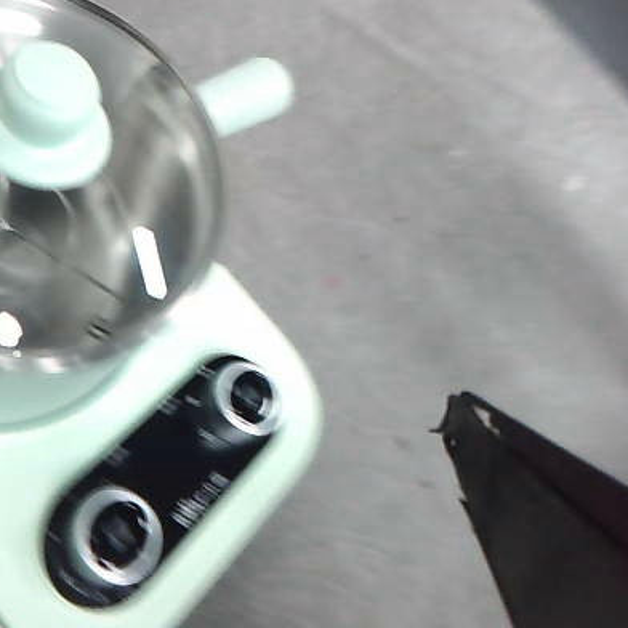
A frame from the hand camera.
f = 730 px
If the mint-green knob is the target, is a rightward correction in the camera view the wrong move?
Yes
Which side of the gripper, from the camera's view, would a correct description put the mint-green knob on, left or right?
Left
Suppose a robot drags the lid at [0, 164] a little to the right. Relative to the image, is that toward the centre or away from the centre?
Toward the centre
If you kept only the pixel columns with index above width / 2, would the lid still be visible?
No
